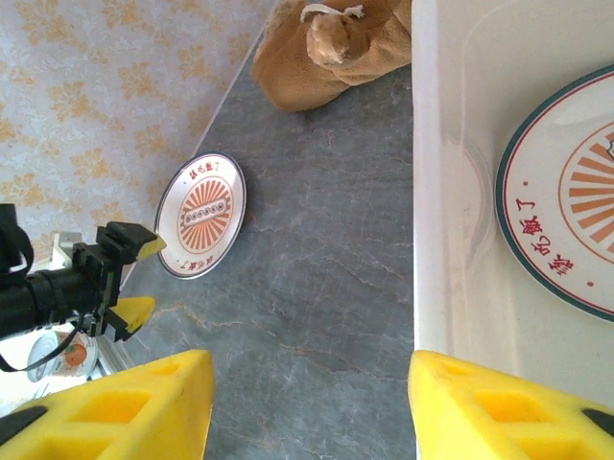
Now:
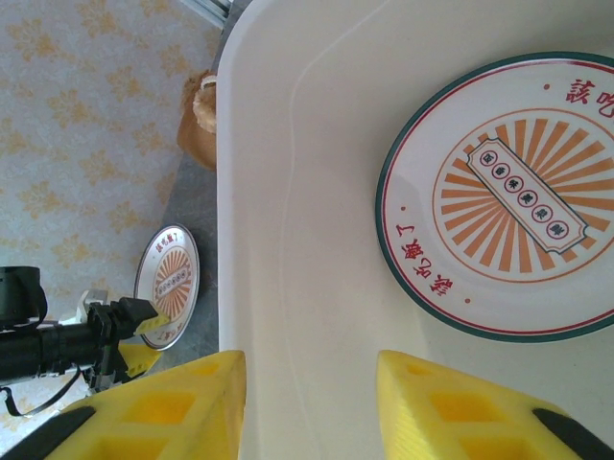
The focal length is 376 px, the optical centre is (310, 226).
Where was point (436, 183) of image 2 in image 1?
[567, 164]
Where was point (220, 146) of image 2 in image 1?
[419, 71]
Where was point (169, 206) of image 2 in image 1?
[206, 139]
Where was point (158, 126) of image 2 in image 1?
[206, 52]
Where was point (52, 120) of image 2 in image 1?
[100, 14]
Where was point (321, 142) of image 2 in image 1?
[475, 97]
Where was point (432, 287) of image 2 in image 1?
[550, 265]
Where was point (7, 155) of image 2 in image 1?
[45, 42]
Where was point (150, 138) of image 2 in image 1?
[195, 62]
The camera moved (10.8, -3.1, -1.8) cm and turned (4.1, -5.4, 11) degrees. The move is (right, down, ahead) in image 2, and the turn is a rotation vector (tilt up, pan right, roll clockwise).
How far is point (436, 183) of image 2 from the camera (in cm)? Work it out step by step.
In image 1: (567, 164)
Lens distortion: small
Without the rotation = (567, 164) rotated by (-4.1, 5.4, -11) degrees = (603, 134)
Disparity in x = 603 - 436 = 167 px
Pixels from centre = 603 - 310 = 293 px
Depth = (focal length × move right - pixels from centre × move ahead) / disparity = (376 × 10.8 - 293 × (-1.8)) / 167 = (4060.8 - (-527.4)) / 167 = 4588.2 / 167 = 27.5 cm
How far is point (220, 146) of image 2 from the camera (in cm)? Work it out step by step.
In image 1: (419, 71)
Lens distortion: small
Without the rotation = (419, 71) rotated by (-4.1, 5.4, -11) degrees = (425, 77)
Disparity in x = 425 - 220 = 205 px
Pixels from centre = 425 - 310 = 115 px
Depth = (focal length × move right - pixels from centre × move ahead) / disparity = (376 × 10.8 - 115 × (-1.8)) / 205 = (4060.8 - (-207)) / 205 = 4267.8 / 205 = 20.8 cm
